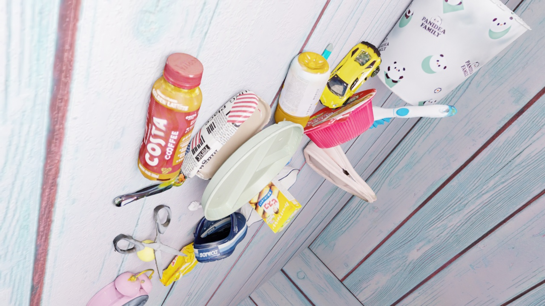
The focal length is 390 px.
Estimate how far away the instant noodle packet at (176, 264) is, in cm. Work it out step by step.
Edge pixels: (193, 243), (160, 281)
Physical span across the view ≈ 12.5 cm
Span in the image = sqrt((193 - 160)^2 + (281 - 243)^2) = 50 px
Depth = focal length * physical span / span in the image = 390 * 12.5 / 50 = 97.5 cm
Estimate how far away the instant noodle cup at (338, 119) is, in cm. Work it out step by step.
Edge pixels: (304, 133), (371, 103)
Physical span across the view ≈ 16.1 cm
Span in the image = sqrt((371 - 304)^2 + (133 - 103)^2) = 73 px
Depth = focal length * physical span / span in the image = 390 * 16.1 / 73 = 86.0 cm
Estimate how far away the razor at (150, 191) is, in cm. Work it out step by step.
Edge pixels: (114, 204), (186, 176)
Physical span across the view ≈ 12.0 cm
Span in the image = sqrt((186 - 114)^2 + (204 - 176)^2) = 77 px
Depth = focal length * physical span / span in the image = 390 * 12.0 / 77 = 60.8 cm
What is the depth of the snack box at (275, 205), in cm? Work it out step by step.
Edge pixels: (260, 191), (289, 222)
Physical span across the view ≈ 9.9 cm
Span in the image = sqrt((289 - 260)^2 + (222 - 191)^2) = 42 px
Depth = focal length * physical span / span in the image = 390 * 9.9 / 42 = 91.9 cm
